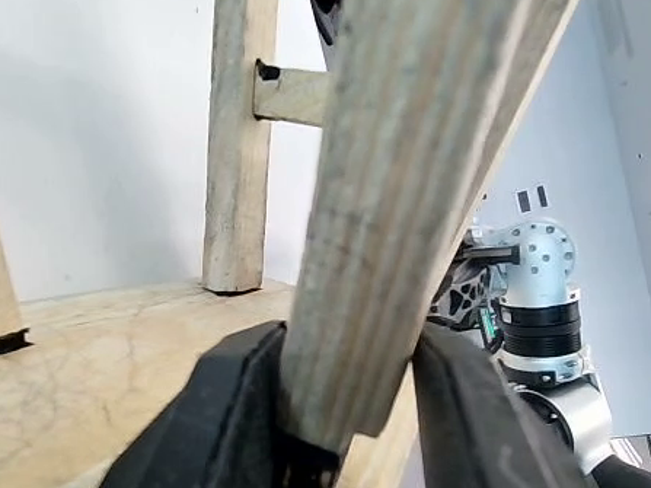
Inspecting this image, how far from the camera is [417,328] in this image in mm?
75

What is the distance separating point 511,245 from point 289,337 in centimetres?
32.4

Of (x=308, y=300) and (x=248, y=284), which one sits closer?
(x=308, y=300)

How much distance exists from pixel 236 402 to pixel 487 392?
0.038 metres

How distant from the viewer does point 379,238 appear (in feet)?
0.235

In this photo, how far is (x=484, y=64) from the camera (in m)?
0.065

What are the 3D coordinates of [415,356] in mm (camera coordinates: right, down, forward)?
(17, 21, 81)

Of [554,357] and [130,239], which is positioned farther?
[554,357]

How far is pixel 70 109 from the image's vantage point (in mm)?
221

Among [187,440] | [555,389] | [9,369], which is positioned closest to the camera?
[187,440]

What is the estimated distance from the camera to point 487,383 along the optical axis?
0.221 ft

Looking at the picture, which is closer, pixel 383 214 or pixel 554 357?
pixel 383 214

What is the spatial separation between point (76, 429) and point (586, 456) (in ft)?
1.165

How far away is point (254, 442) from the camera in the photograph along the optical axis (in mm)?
68

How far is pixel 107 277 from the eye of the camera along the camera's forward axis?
0.696 feet

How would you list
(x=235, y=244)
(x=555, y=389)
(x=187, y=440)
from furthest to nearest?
(x=555, y=389) → (x=235, y=244) → (x=187, y=440)

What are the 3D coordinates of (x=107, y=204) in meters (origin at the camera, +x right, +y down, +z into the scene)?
(-0.108, -0.019, 0.225)

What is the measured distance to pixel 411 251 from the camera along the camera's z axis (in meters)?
0.071

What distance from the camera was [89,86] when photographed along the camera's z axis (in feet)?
0.773

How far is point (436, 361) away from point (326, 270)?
0.024 metres

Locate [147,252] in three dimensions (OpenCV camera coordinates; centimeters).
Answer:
(-9.6, 0.5, 24.0)

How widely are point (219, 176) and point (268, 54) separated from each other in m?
0.065

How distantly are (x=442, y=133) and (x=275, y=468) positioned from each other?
6.7 cm
